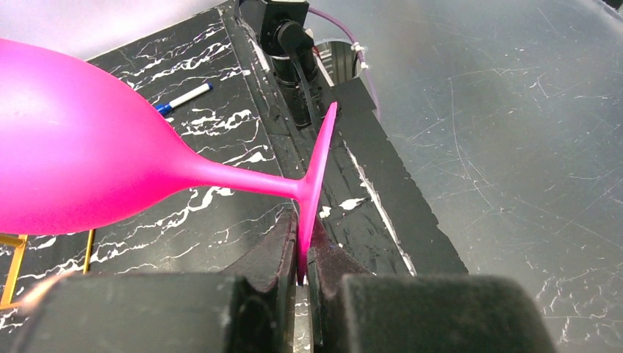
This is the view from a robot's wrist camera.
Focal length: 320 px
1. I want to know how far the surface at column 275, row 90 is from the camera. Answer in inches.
19.5
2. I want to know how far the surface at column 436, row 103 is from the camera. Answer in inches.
17.2
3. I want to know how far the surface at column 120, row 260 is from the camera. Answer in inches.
16.1
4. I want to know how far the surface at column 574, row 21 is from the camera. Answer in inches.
18.2
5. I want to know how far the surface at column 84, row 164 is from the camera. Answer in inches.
4.4
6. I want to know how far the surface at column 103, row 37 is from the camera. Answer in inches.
23.5
